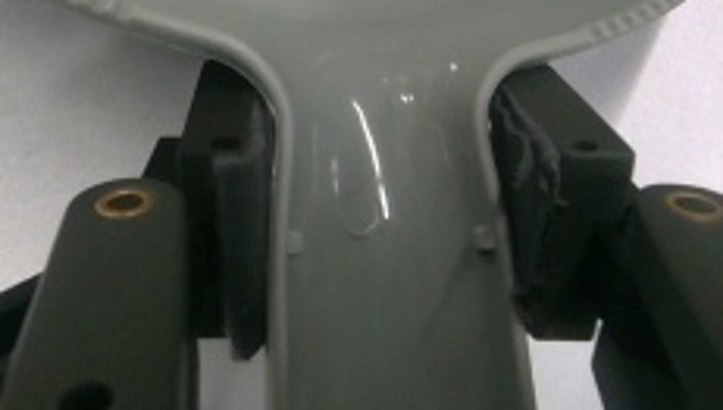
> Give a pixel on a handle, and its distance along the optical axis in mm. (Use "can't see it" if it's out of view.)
389,308, 90 mm
